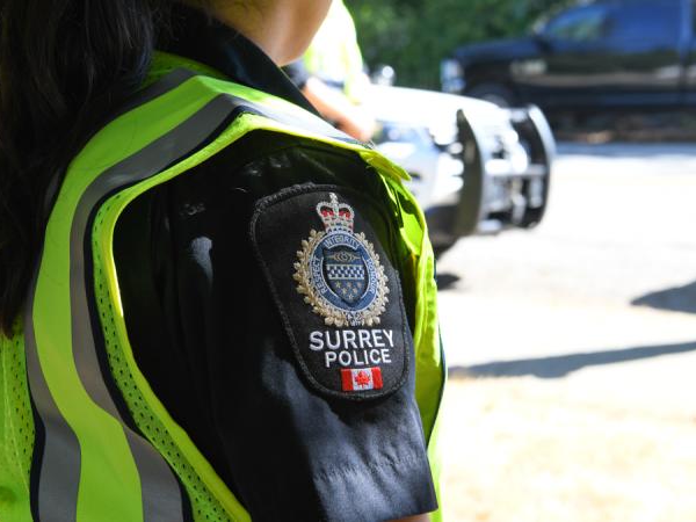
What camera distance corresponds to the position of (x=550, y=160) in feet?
24.1

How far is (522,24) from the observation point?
2140 centimetres

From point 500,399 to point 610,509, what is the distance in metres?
1.26

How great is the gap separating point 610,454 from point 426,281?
9.76 ft

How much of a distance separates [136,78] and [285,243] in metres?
0.26

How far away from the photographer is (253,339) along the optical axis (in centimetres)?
90

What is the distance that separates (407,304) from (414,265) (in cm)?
4

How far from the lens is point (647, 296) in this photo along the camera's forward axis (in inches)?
303

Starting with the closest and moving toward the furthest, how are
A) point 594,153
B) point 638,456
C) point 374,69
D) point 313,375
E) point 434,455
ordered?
point 313,375, point 434,455, point 638,456, point 594,153, point 374,69

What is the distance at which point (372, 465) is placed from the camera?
93cm

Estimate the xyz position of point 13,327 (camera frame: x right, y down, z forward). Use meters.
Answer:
(-0.32, 0.06, 1.13)

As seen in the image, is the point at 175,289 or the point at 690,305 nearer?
the point at 175,289

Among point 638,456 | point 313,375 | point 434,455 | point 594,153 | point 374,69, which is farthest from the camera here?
point 374,69

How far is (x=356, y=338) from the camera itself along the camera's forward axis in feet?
3.07

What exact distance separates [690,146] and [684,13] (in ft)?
6.80

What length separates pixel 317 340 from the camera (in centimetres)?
92

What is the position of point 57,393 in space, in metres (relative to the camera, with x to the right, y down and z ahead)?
(-0.26, 0.12, 1.05)

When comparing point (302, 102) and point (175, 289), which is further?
point (302, 102)

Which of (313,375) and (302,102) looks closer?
(313,375)

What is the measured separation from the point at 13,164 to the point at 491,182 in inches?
233

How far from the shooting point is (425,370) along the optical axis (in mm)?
1069

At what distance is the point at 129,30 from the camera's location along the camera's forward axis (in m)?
1.08

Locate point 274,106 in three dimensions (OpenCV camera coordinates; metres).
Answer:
(-0.06, -0.14, 1.03)
